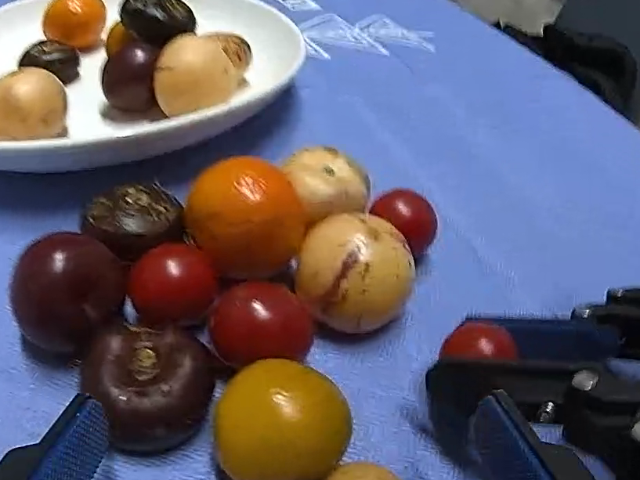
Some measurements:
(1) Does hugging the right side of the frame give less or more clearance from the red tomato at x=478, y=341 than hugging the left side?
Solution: Less.
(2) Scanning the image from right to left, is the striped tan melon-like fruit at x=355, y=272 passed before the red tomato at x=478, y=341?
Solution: No.
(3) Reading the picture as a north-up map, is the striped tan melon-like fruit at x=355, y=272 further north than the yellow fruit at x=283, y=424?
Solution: Yes.
